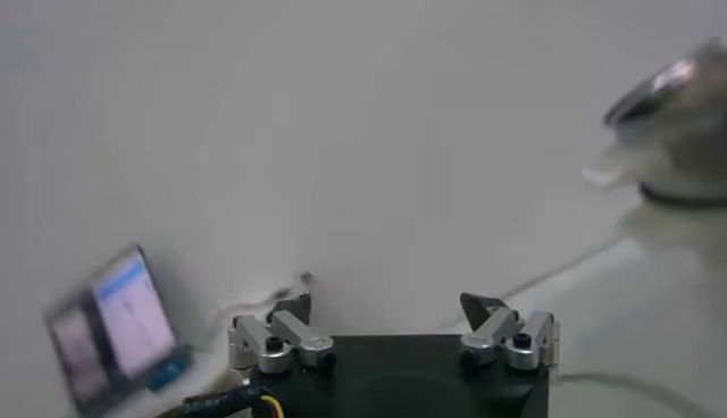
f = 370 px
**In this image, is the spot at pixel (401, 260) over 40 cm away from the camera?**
Yes

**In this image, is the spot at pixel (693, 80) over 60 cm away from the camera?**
No

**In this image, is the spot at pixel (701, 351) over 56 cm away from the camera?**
No

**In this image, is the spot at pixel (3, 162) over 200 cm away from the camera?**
No

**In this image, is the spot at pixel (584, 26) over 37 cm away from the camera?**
Yes

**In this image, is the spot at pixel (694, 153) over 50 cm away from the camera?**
No

